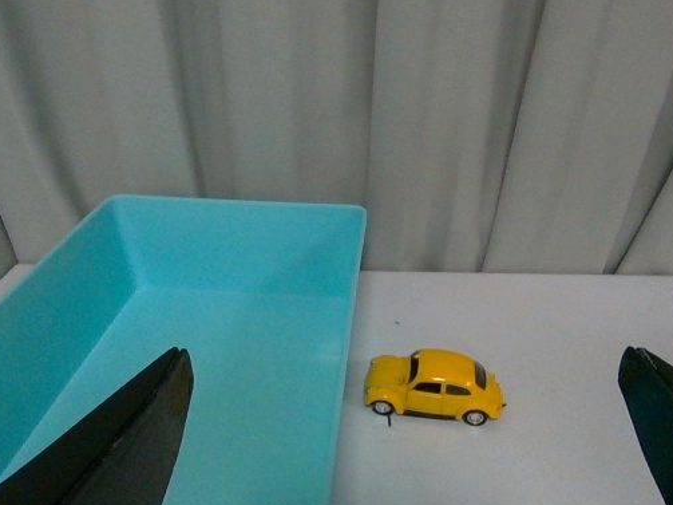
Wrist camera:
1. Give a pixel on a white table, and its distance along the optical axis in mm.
(551, 473), 372 millimetres
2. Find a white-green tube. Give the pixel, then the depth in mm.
Not in this picture.
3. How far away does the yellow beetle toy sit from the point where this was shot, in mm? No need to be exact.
397
